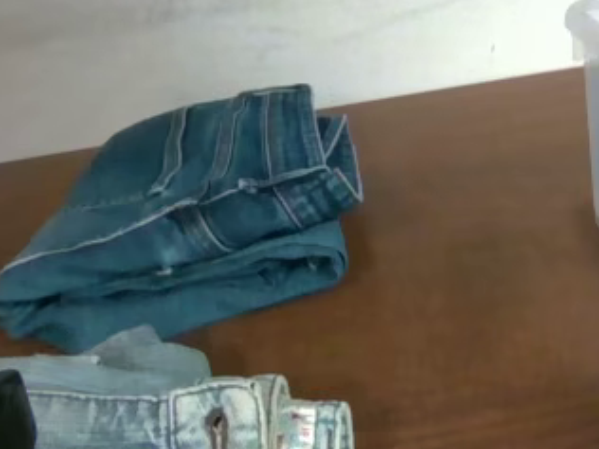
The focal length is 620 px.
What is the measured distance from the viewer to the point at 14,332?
15.43 inches

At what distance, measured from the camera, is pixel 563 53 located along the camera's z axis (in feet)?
1.936

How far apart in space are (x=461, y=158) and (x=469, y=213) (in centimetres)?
8.0

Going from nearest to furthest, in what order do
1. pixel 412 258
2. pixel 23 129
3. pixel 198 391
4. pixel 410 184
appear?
1. pixel 198 391
2. pixel 412 258
3. pixel 410 184
4. pixel 23 129

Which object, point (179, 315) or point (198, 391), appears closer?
point (198, 391)

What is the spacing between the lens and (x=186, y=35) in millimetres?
594

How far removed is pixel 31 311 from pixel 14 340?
3.8cm

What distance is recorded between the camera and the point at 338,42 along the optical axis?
1.943ft

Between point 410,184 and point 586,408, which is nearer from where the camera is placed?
point 586,408

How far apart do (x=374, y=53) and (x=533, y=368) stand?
1.252ft

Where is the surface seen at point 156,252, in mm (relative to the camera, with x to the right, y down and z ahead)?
(-84, 16, 371)

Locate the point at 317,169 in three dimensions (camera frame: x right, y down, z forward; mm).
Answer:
(12, -35, 387)

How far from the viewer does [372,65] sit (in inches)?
23.80

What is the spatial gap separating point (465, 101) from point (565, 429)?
0.372 metres

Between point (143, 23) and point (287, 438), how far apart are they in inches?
18.06

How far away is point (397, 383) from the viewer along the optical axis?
31.6 centimetres

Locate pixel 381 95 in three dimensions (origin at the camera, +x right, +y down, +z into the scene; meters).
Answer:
(0.085, -0.133, 0.623)

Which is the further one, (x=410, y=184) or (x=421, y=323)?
(x=410, y=184)

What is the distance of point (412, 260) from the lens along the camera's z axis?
1.294 ft

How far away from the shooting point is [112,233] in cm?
38.3

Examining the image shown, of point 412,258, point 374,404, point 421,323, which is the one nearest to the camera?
point 374,404

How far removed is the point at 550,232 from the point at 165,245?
241 millimetres

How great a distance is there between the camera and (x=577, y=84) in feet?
1.849
